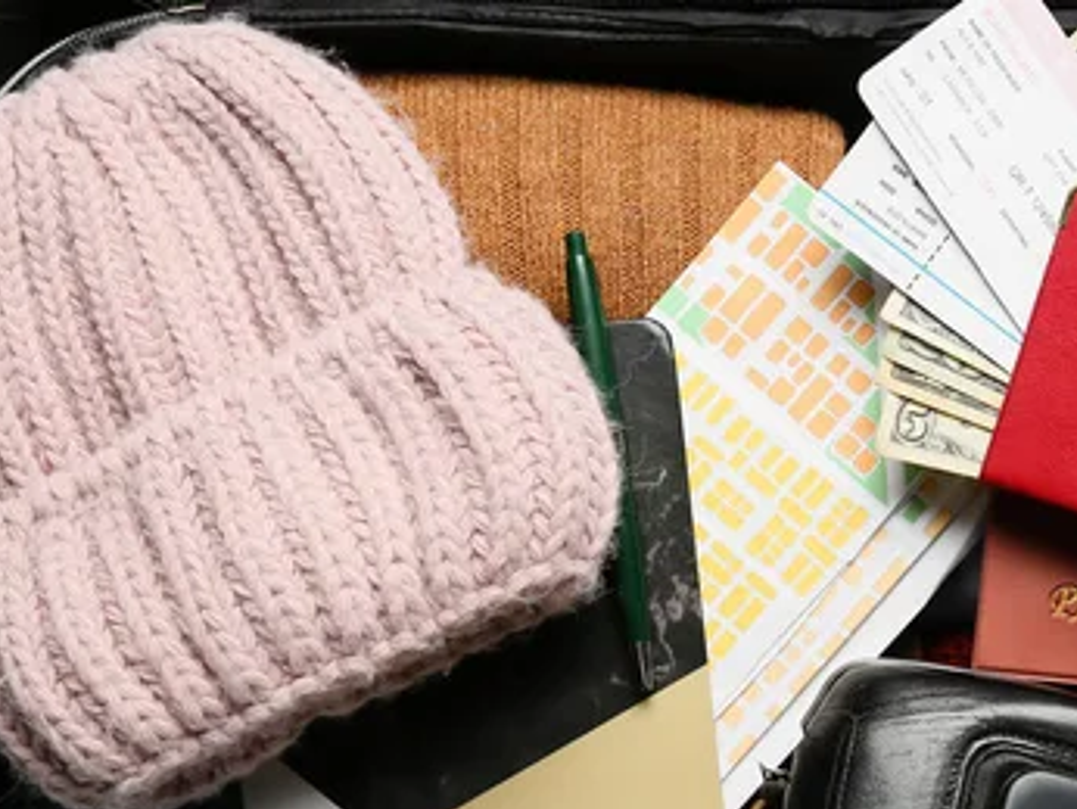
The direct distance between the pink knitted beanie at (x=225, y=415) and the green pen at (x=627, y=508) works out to 0.126 meters.
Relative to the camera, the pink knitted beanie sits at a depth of 0.698 meters.
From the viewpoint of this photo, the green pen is 0.757 meters away.
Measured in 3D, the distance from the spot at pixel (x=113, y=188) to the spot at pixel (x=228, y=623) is 0.135 meters.
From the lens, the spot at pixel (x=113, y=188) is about 0.715 meters away.
